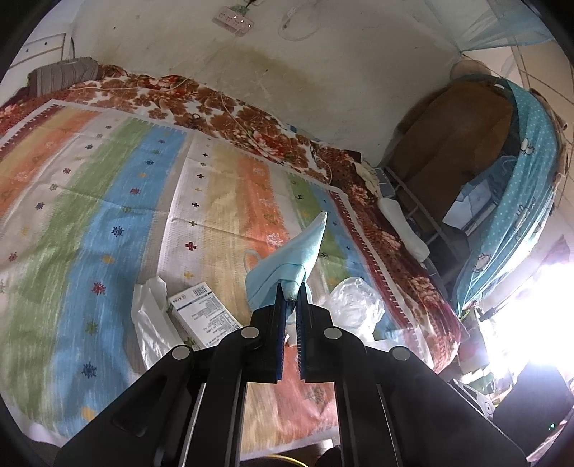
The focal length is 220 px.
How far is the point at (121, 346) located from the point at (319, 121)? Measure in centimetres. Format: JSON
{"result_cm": 125.4}
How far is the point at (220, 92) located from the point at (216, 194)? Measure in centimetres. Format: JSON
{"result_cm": 72.1}
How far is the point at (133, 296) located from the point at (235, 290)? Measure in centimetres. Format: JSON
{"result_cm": 17.4}
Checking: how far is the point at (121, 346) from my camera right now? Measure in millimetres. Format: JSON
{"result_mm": 193}
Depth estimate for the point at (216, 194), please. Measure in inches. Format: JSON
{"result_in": 19.9}
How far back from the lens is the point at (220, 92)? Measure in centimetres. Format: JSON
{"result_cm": 86.7}
